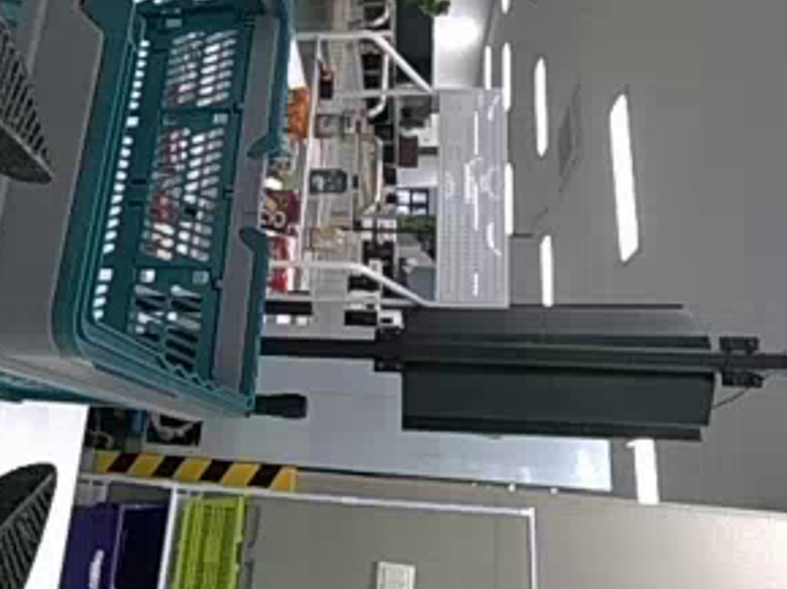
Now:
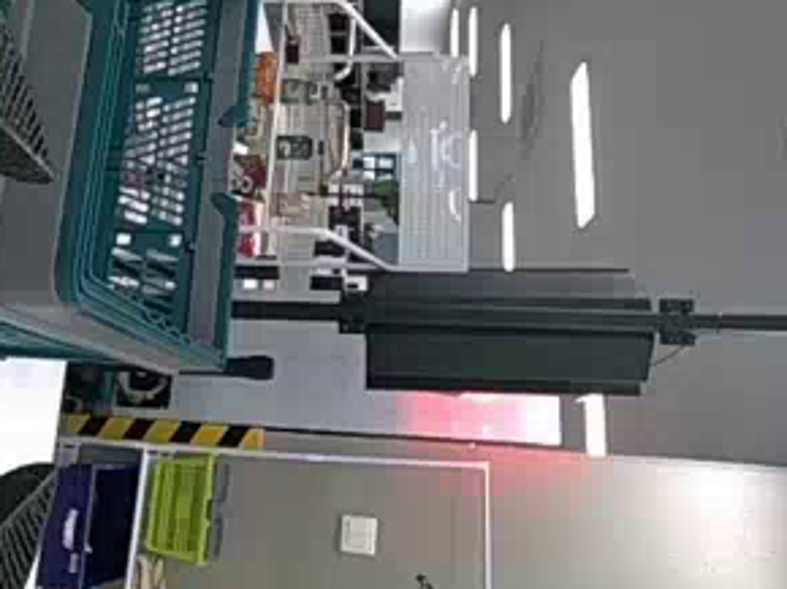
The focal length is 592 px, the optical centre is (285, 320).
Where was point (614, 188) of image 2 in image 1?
[659, 221]
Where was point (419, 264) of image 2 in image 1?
[457, 300]
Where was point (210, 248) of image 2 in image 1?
[238, 285]
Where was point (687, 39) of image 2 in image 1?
[733, 68]
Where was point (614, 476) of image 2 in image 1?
[668, 525]
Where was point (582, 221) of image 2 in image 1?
[625, 254]
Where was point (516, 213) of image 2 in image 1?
[555, 246]
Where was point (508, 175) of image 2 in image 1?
[545, 208]
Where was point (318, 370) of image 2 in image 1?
[352, 408]
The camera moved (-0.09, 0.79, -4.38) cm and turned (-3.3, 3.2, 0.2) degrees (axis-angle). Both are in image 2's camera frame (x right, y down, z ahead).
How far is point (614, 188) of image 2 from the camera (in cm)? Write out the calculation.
Match in image 1: (659, 221)
Lens distortion: small
Without the rotation = (659, 221) rotated by (3.3, -3.2, -0.2) degrees = (618, 188)
Disparity in x = 618 - 614 = 4 px, too small to triangulate
Depth ~ 382.2 cm
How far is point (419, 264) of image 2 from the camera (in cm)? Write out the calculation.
Match in image 1: (457, 300)
Lens distortion: small
Without the rotation = (457, 300) rotated by (3.3, -3.2, -0.2) degrees = (422, 266)
Disparity in x = 422 - 419 = 3 px, too small to triangulate
Depth ~ 167.8 cm
